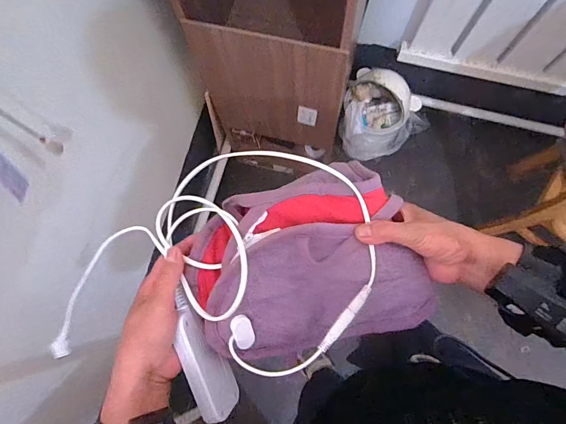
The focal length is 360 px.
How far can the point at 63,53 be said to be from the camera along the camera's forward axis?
0.632 meters

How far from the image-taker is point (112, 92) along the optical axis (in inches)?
31.99

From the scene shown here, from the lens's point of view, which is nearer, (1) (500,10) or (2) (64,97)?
(2) (64,97)

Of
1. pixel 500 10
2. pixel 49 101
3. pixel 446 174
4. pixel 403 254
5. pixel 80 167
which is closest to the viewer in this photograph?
pixel 403 254

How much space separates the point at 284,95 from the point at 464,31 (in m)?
0.606

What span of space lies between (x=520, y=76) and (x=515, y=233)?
502 millimetres

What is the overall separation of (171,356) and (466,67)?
49.04 inches

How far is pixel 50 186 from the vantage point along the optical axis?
0.624m

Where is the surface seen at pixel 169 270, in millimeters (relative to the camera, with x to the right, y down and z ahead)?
(-107, 55, 339)

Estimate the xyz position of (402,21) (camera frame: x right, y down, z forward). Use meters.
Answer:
(0.366, -0.585, 1.103)

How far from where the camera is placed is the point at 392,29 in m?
1.135

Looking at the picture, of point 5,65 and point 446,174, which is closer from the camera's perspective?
point 5,65

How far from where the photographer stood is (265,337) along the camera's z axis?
0.354 metres

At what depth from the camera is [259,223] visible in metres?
0.351

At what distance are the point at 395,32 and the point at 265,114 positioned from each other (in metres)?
0.511

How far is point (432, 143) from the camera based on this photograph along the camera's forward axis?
144.8 centimetres

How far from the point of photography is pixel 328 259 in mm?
351

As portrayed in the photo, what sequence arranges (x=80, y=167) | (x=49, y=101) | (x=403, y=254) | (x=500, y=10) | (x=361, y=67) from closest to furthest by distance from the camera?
(x=403, y=254) → (x=49, y=101) → (x=80, y=167) → (x=500, y=10) → (x=361, y=67)

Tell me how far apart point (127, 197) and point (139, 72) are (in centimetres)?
31.7

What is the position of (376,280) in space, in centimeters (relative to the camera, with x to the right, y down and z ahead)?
(9.1, 6.6, 35.1)

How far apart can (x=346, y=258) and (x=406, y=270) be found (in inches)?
2.43

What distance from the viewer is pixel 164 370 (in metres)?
0.326

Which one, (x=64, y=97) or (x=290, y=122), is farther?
(x=290, y=122)
